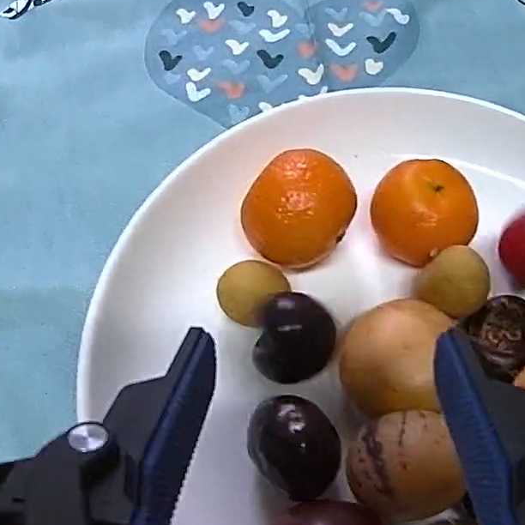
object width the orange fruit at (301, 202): 3.9 centimeters.
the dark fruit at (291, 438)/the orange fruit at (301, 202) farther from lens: The orange fruit.
